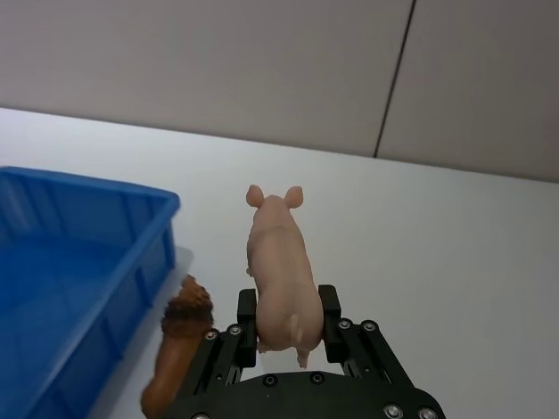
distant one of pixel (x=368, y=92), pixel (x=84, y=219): Pixel (x=368, y=92)
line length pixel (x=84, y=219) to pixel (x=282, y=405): 30.0 centimeters
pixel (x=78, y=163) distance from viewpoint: 46.7 centimeters
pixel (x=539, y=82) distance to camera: 45.5 centimeters
